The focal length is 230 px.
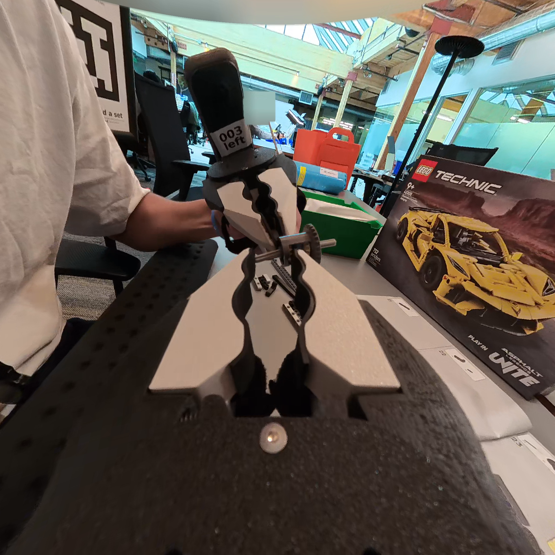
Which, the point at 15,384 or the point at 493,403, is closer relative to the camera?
the point at 15,384

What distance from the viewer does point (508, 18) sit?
12.354 ft

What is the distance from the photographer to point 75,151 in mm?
298

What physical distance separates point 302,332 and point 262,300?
30.8 centimetres

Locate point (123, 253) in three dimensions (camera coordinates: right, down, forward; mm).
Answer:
(-300, -48, 455)

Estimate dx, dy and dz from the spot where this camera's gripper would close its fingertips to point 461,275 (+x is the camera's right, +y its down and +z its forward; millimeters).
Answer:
(322, 11, 254)

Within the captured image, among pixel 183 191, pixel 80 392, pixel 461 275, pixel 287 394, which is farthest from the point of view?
pixel 183 191

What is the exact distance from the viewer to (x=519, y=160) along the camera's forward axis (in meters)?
3.68

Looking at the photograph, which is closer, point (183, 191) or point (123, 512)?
point (123, 512)

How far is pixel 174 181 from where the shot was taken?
4.356 ft

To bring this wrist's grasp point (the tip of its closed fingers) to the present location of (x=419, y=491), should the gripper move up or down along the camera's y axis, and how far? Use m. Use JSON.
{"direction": "down", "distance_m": 0.054}

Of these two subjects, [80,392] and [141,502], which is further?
[80,392]

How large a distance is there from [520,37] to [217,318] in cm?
541.0

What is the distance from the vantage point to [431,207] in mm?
459

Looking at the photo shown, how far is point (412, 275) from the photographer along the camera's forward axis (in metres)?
0.49

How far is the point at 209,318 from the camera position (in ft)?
0.28

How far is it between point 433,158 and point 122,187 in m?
0.57

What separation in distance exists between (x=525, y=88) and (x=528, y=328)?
606.2 centimetres

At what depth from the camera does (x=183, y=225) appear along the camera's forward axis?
0.41m

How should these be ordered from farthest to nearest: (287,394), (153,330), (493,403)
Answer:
1. (493,403)
2. (287,394)
3. (153,330)

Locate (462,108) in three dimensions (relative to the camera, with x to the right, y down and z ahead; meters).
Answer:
(3.758, -3.441, 4.734)

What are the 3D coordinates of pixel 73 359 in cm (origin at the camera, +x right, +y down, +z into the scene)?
(-18.9, 7.6, 21.6)

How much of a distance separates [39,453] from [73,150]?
30.9 centimetres

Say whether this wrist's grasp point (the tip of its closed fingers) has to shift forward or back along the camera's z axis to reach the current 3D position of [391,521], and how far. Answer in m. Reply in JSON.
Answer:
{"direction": "back", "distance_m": 0.113}

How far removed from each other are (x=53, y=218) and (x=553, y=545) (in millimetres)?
584

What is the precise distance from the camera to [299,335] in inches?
3.10

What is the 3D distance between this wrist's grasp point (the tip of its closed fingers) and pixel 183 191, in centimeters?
122.6
